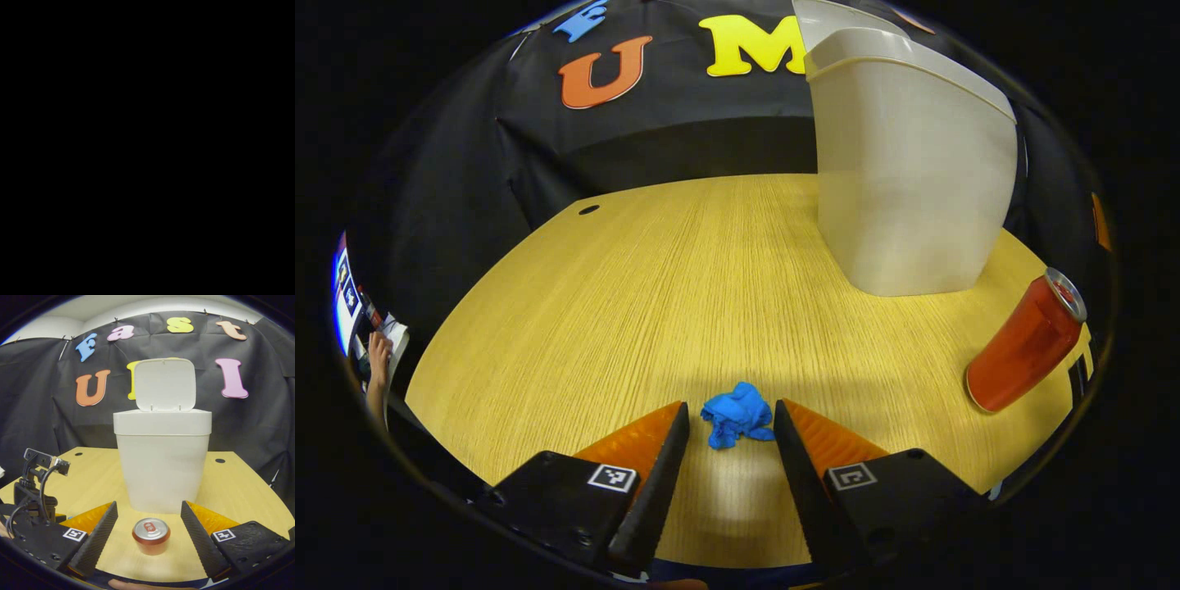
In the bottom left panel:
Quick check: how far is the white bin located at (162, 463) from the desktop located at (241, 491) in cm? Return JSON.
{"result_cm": 34.1}
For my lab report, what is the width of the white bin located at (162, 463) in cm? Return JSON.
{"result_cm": 18.0}
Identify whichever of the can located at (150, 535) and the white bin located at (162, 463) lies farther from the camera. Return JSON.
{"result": "white bin"}
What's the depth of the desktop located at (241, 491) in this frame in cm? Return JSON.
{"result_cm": 35.9}
